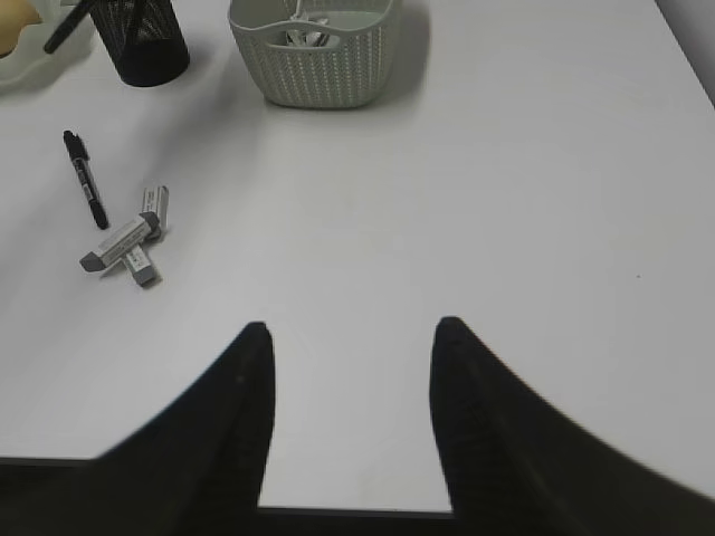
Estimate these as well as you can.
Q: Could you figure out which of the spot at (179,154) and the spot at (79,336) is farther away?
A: The spot at (179,154) is the more distant one.
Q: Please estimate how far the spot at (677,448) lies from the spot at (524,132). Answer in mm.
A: About 283 millimeters, straight-line.
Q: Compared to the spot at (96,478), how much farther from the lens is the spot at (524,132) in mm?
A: The spot at (524,132) is farther by 430 millimeters.
